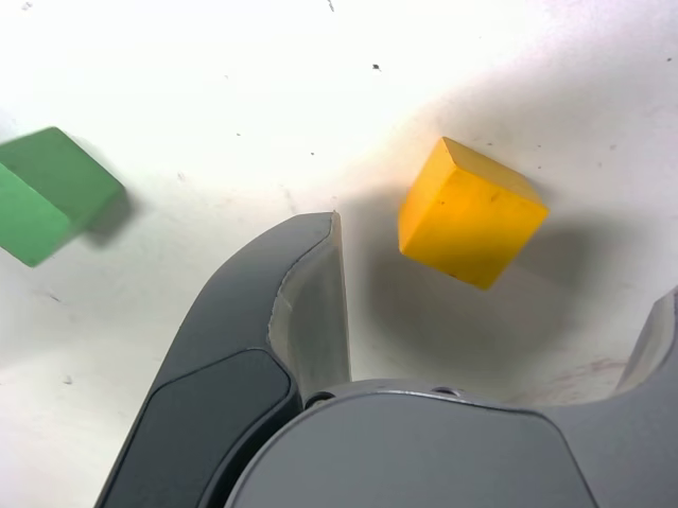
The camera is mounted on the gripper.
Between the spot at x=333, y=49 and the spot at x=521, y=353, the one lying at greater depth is the spot at x=521, y=353.
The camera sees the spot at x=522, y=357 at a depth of 236 millimeters.
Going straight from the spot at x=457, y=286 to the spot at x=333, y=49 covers 129 millimeters.
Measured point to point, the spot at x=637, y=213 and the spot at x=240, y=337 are 192 millimeters apart.
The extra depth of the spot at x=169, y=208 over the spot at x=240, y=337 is 132 millimeters.
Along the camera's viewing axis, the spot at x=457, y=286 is 217 millimeters out.
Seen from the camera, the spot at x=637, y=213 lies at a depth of 188 millimeters.
